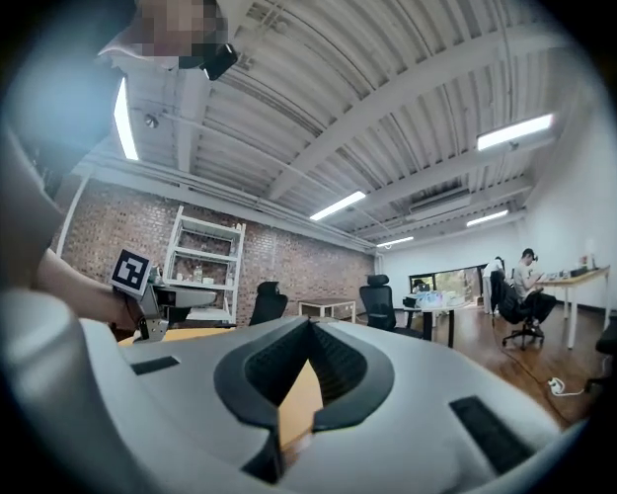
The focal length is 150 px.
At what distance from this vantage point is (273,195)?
8.883 ft

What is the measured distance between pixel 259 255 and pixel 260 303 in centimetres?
159.7

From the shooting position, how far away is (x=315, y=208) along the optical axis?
12.305 ft

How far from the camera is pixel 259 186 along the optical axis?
2855 mm

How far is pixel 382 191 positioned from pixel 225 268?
3375 mm

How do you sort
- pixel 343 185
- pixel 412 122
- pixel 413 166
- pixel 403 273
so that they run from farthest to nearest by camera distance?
1. pixel 403 273
2. pixel 343 185
3. pixel 413 166
4. pixel 412 122

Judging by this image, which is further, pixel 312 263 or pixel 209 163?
pixel 312 263

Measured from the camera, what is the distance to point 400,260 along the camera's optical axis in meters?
4.930

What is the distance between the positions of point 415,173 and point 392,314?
2435 mm

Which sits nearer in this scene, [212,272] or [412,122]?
[412,122]

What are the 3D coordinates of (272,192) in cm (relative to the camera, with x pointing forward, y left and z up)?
(267.3, 66.8, 102.8)

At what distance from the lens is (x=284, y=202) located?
3436mm

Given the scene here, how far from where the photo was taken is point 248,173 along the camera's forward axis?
2.476 metres

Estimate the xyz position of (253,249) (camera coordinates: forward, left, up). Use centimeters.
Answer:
(296.9, 113.3, -5.4)

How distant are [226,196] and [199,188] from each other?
494 millimetres

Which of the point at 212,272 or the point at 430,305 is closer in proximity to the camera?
the point at 430,305

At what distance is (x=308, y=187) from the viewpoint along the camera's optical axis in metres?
2.886

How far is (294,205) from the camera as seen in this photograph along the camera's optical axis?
3.617 m

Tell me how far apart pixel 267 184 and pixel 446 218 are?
5.067 metres

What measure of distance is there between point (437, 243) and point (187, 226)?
635.5 cm

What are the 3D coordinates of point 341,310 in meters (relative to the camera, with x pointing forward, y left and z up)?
(4.294, -0.982, -1.928)

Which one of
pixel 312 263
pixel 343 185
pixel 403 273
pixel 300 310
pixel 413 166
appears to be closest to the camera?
pixel 413 166

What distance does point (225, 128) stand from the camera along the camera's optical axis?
153.7 centimetres
